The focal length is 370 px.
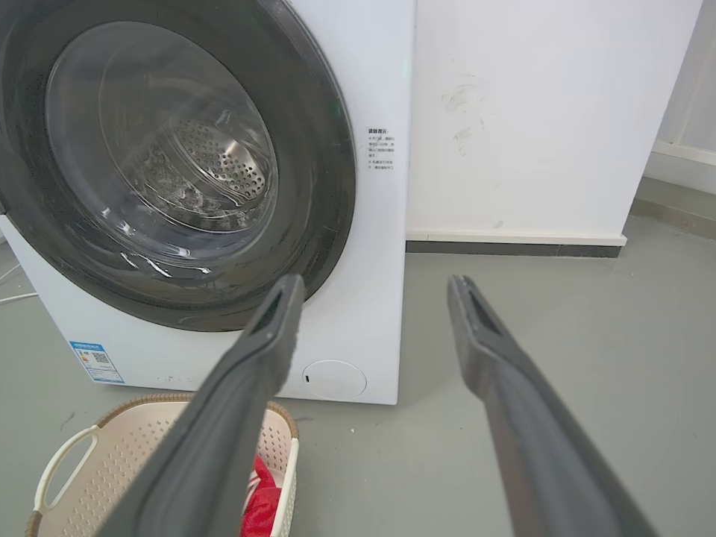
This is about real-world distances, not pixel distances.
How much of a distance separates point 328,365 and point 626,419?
562mm

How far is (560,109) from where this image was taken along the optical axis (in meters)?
0.890

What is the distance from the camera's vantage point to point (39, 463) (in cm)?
63.9

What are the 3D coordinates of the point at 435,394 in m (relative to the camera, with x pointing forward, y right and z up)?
(0.731, 0.152, -0.252)

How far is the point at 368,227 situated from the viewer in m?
0.475

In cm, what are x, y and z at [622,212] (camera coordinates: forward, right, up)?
(101.8, 75.1, 15.8)

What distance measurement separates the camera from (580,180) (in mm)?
981

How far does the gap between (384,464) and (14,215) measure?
26.09 inches

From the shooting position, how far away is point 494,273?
105.5 centimetres

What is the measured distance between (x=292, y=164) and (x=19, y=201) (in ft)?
1.265

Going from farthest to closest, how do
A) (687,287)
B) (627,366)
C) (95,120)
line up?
1. (687,287)
2. (627,366)
3. (95,120)

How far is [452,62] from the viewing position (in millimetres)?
864

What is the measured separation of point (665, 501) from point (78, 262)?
3.147 ft

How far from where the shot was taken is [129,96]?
46.8 cm

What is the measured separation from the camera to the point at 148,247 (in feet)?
1.848

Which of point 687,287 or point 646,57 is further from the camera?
point 687,287

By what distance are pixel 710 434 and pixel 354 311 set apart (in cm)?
68.7

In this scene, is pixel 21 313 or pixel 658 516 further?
pixel 21 313

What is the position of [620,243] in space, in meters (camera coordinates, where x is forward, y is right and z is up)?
(1.057, 0.775, 0.074)

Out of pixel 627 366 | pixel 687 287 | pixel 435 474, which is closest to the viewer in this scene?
pixel 435 474

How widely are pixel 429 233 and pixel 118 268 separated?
0.817 metres

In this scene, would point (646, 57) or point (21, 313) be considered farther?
point (21, 313)

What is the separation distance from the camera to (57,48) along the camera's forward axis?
0.403 metres
